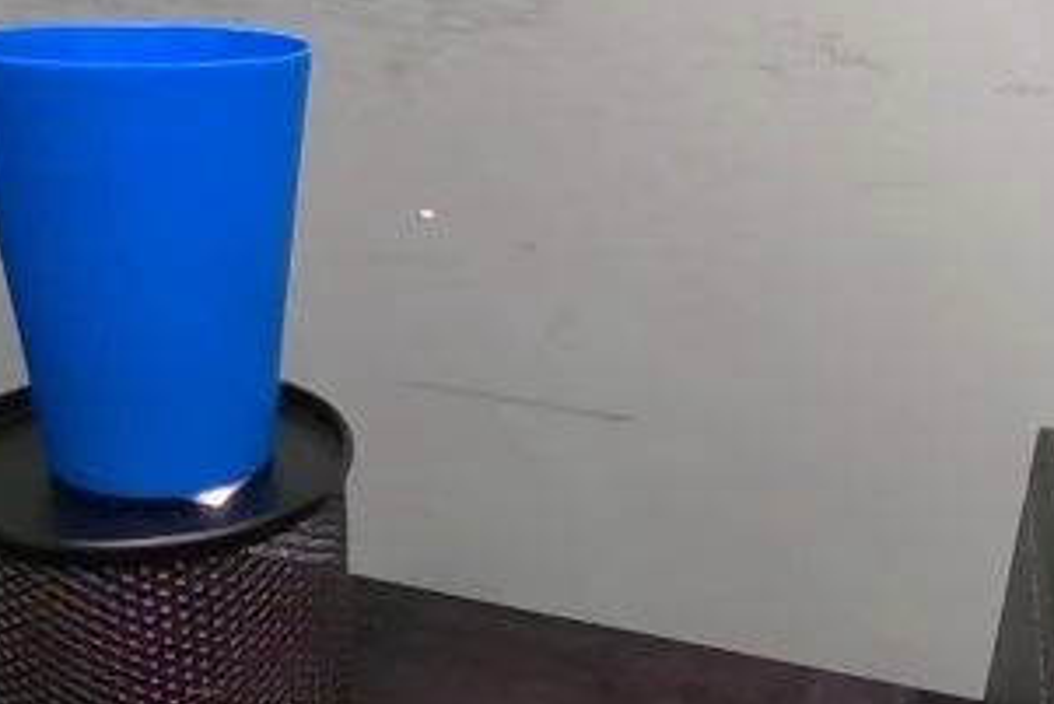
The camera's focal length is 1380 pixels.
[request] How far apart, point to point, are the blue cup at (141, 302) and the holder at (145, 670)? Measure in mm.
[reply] 67 millimetres
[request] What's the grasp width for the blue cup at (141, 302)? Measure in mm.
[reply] 49 millimetres
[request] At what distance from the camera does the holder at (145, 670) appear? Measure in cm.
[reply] 24.9 centimetres
